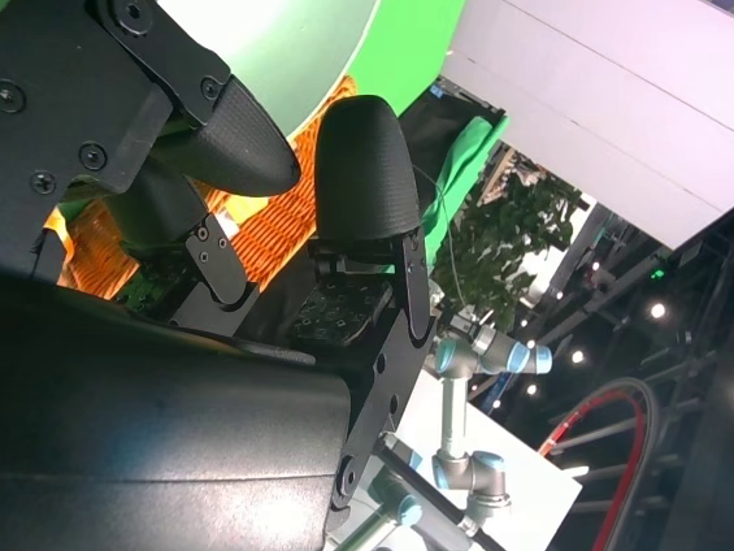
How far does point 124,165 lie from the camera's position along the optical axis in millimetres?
72

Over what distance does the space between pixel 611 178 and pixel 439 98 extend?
167.9cm

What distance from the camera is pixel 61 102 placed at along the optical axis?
6.4 cm

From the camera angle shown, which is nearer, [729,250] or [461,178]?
[461,178]

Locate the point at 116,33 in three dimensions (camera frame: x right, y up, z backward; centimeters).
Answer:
(-3.5, 3.4, -6.8)

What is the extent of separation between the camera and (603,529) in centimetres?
383.2

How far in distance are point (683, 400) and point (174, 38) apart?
481.7cm

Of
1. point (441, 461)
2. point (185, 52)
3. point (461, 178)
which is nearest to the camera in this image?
point (185, 52)

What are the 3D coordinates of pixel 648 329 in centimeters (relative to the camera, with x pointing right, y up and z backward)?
(286.3, -54.8, -513.8)

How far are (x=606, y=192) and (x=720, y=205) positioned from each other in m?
0.500

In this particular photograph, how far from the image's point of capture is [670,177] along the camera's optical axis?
233.3 cm

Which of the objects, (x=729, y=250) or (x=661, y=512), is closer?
(x=661, y=512)

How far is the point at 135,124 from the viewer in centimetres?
7.2

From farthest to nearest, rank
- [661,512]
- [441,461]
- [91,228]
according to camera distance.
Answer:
[661,512], [441,461], [91,228]

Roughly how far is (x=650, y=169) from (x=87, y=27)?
2.714 m

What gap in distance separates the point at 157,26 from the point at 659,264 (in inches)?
236.73

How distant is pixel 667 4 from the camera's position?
1.865 meters

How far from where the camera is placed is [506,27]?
7.449ft

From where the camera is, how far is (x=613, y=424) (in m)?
4.767

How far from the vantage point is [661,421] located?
407.6 centimetres

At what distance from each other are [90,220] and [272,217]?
0.663ft

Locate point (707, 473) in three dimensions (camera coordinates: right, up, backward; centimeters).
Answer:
(216.2, -126.0, -323.3)

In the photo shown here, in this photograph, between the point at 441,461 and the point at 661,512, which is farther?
the point at 661,512
